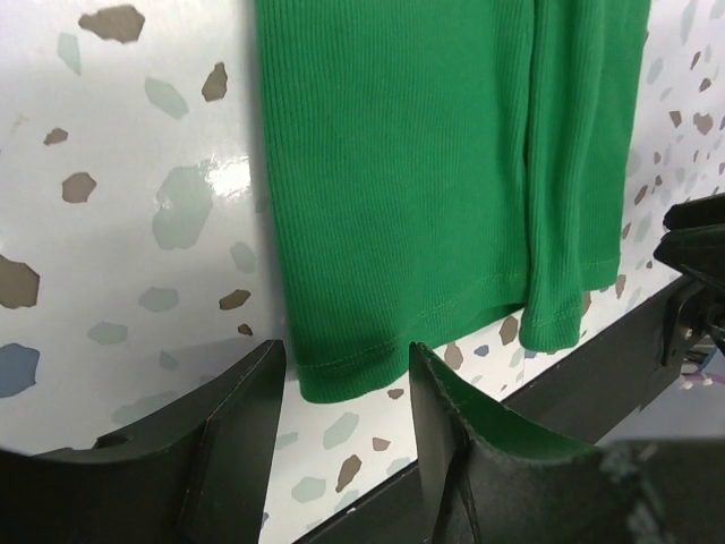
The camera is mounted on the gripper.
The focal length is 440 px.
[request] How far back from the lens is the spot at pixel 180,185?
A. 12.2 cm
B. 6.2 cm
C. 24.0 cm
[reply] A.
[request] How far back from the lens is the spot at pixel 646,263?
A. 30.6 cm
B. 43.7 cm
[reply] A.
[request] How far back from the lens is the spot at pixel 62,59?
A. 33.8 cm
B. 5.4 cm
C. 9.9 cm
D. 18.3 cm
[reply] C.
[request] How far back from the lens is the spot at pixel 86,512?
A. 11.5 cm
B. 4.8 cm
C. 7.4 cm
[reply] B.
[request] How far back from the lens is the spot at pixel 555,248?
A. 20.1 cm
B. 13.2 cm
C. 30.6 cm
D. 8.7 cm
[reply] A.
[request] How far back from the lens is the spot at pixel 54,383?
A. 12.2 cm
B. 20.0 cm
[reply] A.
